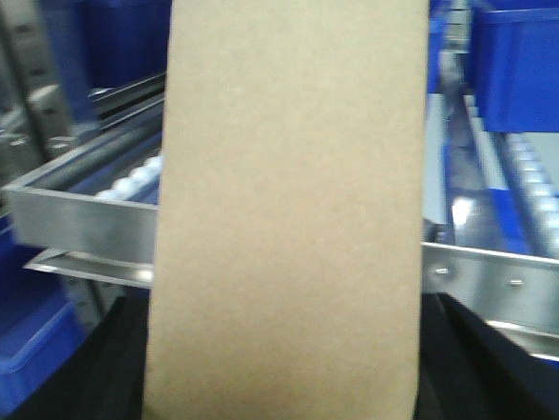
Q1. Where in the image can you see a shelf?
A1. (x=504, y=279)

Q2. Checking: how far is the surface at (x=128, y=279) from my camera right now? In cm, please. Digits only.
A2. 49.1

